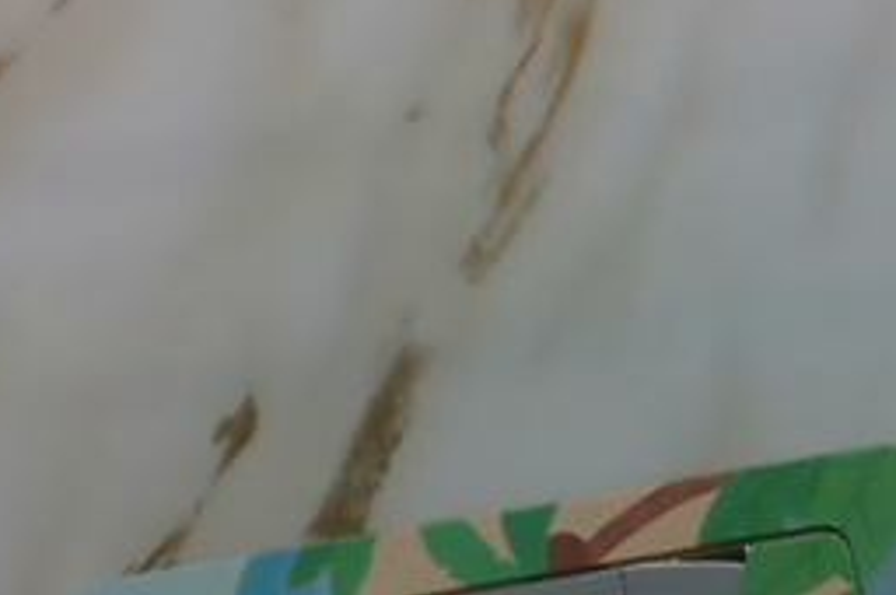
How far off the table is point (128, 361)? 0 millimetres.
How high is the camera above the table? 275 millimetres.
